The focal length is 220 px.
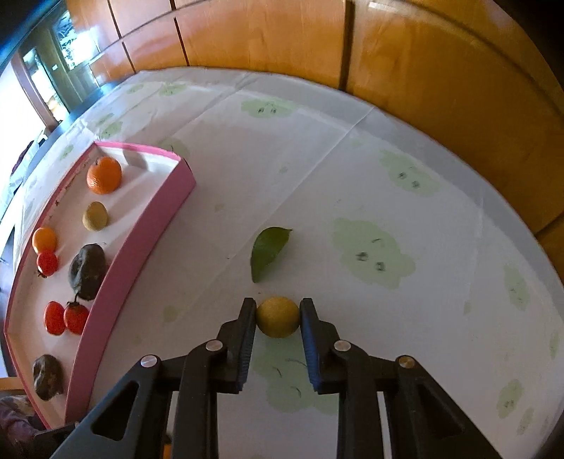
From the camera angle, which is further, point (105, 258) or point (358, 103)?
point (358, 103)

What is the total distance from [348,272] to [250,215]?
81 mm

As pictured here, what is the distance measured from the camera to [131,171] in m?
0.182

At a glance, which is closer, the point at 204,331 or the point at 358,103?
the point at 204,331

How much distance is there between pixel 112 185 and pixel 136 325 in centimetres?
13.9

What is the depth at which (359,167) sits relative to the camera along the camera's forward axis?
0.174 metres

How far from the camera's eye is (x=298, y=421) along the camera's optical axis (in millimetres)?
102

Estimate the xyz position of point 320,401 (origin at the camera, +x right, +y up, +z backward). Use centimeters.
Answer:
(2.7, -9.6, -10.8)

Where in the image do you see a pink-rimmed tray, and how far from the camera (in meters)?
[148, 230], 0.136 meters

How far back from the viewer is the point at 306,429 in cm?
10.0

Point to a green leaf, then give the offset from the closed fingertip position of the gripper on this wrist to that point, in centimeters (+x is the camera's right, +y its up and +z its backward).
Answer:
(267, 250), offset (-0.7, 3.4, -0.8)

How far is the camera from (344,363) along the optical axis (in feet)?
0.233

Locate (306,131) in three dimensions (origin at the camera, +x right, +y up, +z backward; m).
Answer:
(0.029, 0.115, -0.194)

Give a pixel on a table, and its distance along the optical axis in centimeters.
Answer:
(352, 169), 17.3 centimeters

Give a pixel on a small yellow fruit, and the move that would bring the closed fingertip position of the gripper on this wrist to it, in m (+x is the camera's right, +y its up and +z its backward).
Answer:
[278,316], offset (-0.001, -0.001, 0.017)

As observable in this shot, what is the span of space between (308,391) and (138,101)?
485 mm

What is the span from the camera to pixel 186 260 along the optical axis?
14.6 cm

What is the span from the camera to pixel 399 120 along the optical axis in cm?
21.1

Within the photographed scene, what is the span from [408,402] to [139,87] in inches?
24.32

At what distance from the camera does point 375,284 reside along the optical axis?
5.33 inches

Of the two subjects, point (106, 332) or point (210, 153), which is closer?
point (106, 332)
